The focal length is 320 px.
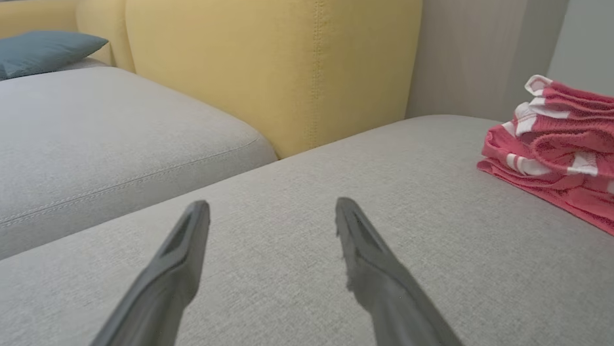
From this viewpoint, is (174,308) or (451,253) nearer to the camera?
(174,308)

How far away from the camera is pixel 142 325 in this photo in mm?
60

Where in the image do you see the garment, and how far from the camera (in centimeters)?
(592,154), 28.7 centimeters

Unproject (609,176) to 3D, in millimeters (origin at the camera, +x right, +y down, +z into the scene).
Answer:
(239, 3, 270)

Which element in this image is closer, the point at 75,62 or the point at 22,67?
the point at 22,67

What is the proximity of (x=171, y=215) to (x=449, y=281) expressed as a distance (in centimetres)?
23.6

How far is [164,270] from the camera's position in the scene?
0.233 ft

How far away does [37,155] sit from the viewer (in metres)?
0.432

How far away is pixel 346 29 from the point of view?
535 mm

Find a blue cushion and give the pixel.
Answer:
(25, 52)

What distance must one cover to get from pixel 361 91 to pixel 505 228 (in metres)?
0.396

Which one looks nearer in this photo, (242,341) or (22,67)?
(242,341)

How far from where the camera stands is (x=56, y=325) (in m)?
0.172

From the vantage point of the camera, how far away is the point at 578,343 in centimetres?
18.1

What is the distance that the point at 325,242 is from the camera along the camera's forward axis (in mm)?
244

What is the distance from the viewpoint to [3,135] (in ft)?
1.632

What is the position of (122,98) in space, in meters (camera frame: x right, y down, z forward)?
(-0.436, -0.179, 0.718)

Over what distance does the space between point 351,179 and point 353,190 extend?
0.025m

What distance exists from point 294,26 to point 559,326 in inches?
19.76
